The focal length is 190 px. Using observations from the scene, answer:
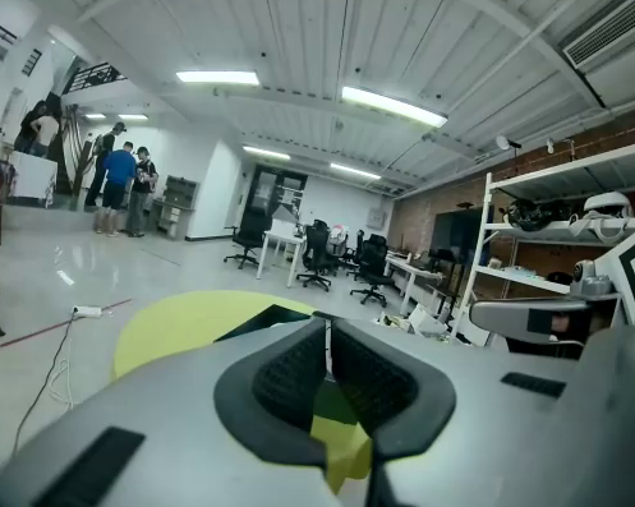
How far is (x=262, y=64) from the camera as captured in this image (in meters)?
1.920

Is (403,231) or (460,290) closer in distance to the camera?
(460,290)

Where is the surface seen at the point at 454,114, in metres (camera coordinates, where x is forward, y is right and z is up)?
(1.991, 1.986, 1.970)

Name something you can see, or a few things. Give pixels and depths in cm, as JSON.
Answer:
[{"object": "table", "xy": [176, 330], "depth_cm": 43.1}]

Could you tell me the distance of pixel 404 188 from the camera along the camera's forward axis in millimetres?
5067

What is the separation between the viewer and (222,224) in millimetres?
5603

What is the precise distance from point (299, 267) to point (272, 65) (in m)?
3.965

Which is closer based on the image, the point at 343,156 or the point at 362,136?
the point at 362,136

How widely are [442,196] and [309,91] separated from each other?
3521mm

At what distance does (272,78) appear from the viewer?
221.5cm

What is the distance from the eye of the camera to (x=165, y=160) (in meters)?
3.799

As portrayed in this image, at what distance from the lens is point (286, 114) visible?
3280 mm

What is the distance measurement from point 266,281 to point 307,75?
3.263 m

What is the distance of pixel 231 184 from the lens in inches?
209.16

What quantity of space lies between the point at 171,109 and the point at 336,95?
3.591 metres

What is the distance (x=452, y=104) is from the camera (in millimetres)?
1800

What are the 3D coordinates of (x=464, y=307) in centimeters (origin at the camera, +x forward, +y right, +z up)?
(181.4, 159.9, -63.8)

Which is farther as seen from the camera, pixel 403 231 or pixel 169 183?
pixel 403 231
